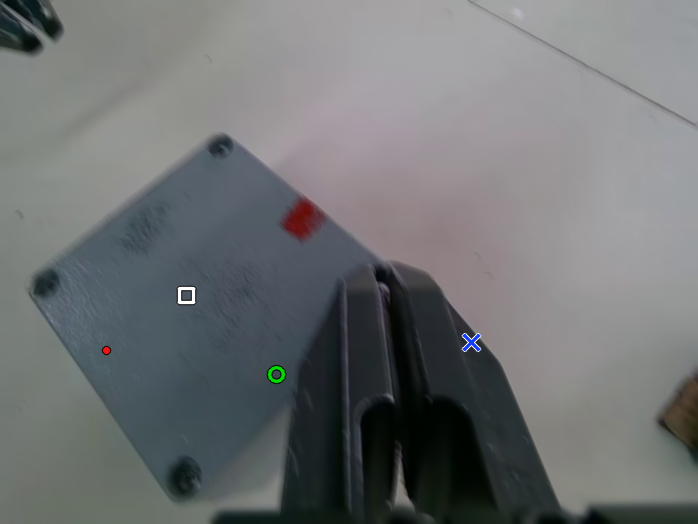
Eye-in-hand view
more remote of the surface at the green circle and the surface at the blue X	surface at the green circle
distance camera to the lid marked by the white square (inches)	4.3
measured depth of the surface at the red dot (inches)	4.1
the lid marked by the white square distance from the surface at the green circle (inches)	1.3
